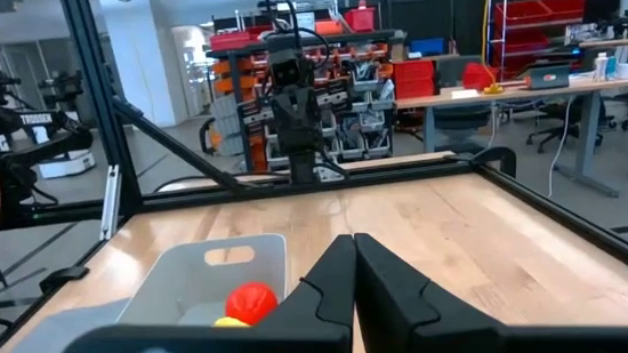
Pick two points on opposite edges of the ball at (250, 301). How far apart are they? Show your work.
Actual size ≈ 4.6 cm
Edges: (232, 317), (268, 287)
Size in pixels = √((268 - 232)² + (317 - 287)²) = 47 px
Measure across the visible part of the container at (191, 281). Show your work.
Actual size ≈ 15.2 cm
Edges: (137, 291), (286, 273)
Size in pixels = √((286 - 137)² + (291 - 273)²) = 150 px
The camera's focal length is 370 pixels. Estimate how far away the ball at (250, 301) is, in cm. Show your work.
Depth = focal length · actual size / size in pixels = 370 · 4.6 / 47 = 36.2 cm
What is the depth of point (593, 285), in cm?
40.1
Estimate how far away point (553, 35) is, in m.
3.667
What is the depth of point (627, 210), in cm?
226.0
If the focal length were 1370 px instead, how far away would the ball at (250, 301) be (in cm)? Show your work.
Depth = focal length · actual size / size in pixels = 1370 · 4.6 / 47 = 134.1 cm
